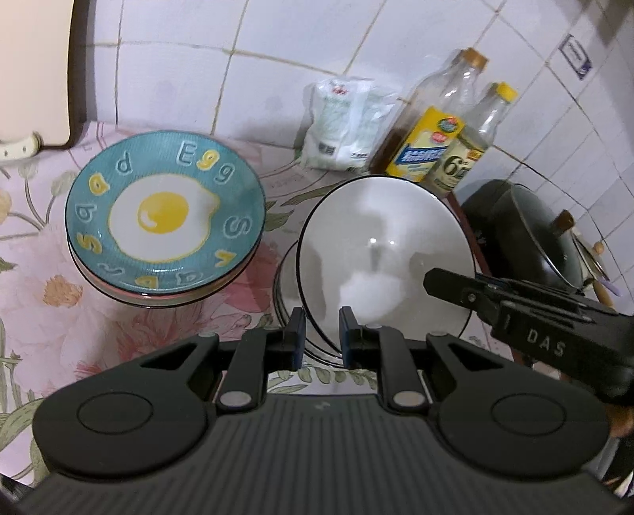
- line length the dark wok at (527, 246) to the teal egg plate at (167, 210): 522mm
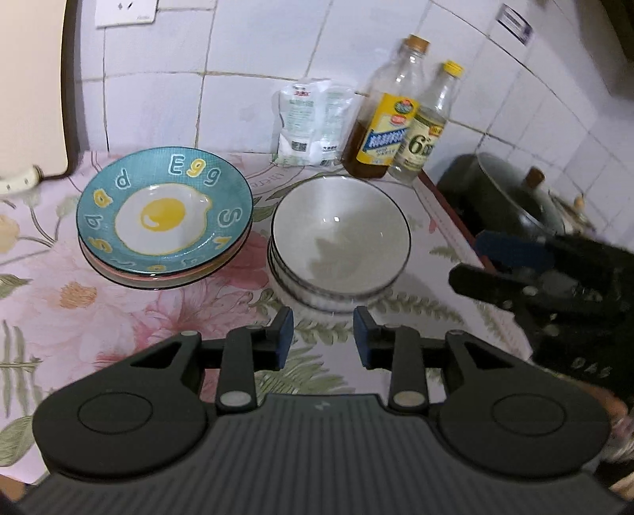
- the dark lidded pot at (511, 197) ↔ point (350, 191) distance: 350mm
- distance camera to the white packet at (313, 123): 418mm
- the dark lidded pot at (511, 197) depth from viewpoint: 440mm
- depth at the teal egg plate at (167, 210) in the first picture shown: 264mm
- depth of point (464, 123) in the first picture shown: 372mm
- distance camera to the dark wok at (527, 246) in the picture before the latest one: 409mm
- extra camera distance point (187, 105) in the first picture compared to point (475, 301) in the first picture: 187mm
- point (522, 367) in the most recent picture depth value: 63mm
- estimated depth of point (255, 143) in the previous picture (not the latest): 411mm
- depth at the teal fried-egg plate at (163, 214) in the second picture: 295mm
